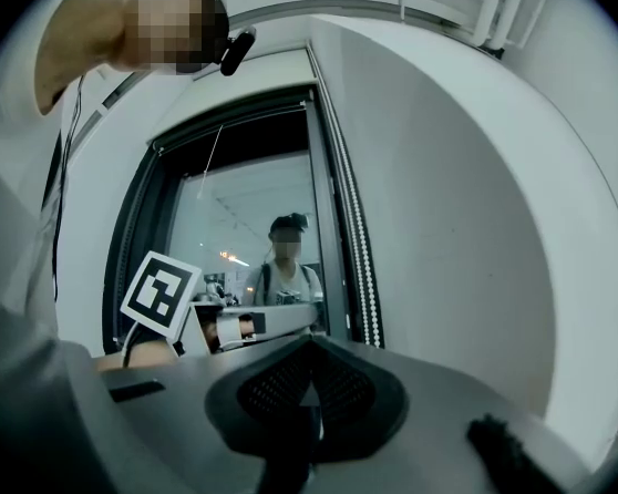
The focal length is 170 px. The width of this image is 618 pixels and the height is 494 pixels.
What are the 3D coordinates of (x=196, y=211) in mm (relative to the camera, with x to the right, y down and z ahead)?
(-478, -155, 631)

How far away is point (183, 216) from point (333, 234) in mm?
689

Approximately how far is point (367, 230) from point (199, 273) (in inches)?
9.68

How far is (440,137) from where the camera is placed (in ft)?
0.241

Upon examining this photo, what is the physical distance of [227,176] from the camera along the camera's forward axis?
2.131 ft

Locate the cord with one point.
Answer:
[366,267]

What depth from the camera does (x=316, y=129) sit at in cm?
41.9

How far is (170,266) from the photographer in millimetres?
127

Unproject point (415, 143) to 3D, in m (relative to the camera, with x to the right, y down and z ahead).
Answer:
(0.079, -0.078, 0.101)

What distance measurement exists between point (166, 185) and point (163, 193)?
1.75 inches

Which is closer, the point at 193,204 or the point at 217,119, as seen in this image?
the point at 217,119

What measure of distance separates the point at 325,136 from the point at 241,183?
0.389m

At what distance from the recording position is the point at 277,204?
0.583 meters

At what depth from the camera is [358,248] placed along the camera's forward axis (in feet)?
0.872

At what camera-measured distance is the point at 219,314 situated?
0.136 metres

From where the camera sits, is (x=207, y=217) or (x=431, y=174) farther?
(x=207, y=217)

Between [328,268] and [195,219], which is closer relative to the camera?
[328,268]

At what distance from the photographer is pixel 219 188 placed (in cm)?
64.0
